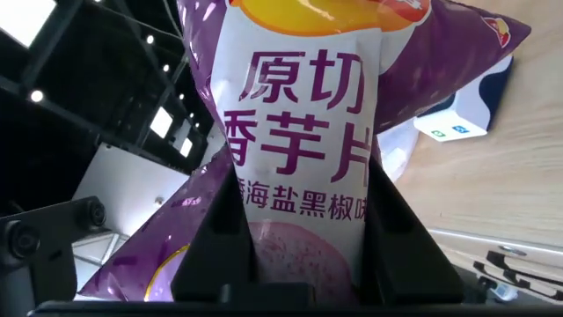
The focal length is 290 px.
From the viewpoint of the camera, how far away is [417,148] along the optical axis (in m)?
0.51

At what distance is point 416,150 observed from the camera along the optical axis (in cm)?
50.7

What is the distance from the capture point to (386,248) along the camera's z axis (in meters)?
0.07

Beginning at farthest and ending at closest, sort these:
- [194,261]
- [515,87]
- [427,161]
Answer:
[427,161]
[515,87]
[194,261]

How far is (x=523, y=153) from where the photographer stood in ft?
0.97

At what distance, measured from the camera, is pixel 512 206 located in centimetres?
28.6

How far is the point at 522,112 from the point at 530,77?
0.04 meters

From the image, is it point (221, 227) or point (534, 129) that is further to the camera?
point (534, 129)

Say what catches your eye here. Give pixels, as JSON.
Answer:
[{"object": "purple snack bag", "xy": [299, 114]}]

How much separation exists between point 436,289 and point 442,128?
0.38 metres

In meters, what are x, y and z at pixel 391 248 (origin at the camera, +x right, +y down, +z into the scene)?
(0.028, 0.023, 0.074)

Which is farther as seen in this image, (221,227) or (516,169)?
(516,169)

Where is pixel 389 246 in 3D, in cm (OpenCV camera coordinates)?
(2.8, 2.3, 7.5)

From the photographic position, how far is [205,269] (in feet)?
0.23

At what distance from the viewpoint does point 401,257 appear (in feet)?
0.23

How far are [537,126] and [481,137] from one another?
7.1cm

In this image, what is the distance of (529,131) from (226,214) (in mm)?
347

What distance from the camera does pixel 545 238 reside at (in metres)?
0.25
